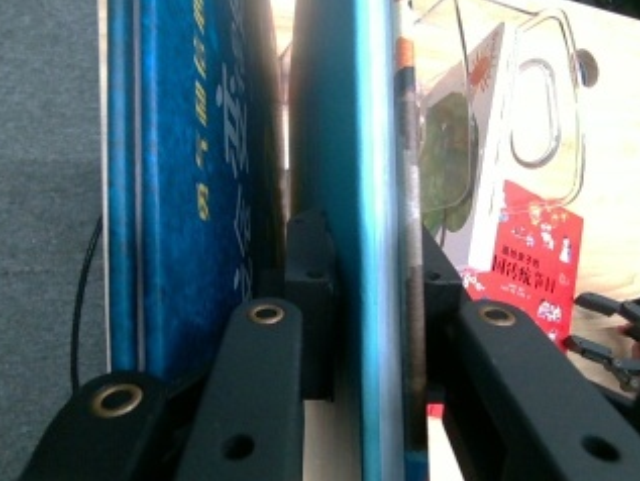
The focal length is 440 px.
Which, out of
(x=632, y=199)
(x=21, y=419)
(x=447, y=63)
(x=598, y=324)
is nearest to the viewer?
(x=447, y=63)

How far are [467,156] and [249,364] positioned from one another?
264 mm

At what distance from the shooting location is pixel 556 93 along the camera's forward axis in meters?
0.315

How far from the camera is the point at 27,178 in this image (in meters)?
0.835

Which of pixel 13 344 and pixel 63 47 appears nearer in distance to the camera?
pixel 13 344

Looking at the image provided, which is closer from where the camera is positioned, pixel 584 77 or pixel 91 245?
pixel 584 77

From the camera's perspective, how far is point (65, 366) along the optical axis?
2.738ft

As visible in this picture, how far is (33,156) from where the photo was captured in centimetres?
84.3

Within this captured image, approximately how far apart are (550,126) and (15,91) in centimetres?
95.1

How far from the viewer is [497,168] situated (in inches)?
11.10

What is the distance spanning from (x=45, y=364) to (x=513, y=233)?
849 millimetres

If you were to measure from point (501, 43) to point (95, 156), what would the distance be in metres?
0.835

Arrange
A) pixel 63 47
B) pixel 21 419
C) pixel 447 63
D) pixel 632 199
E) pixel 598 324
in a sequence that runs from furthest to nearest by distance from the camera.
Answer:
pixel 63 47
pixel 21 419
pixel 632 199
pixel 598 324
pixel 447 63

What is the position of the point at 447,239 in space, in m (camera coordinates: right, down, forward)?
(0.086, -0.001, 0.299)

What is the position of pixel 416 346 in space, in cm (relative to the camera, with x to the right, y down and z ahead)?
(1.5, 1.7, 6.9)

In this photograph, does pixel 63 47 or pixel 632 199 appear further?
pixel 63 47

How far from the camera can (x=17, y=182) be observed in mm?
827

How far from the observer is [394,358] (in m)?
0.070

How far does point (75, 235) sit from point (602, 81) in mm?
920

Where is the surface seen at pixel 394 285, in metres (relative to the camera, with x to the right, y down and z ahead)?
(0.012, 0.007, 0.070)

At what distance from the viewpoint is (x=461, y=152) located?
0.299 m

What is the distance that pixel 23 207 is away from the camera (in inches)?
32.58

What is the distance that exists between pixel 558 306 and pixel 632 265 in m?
0.163
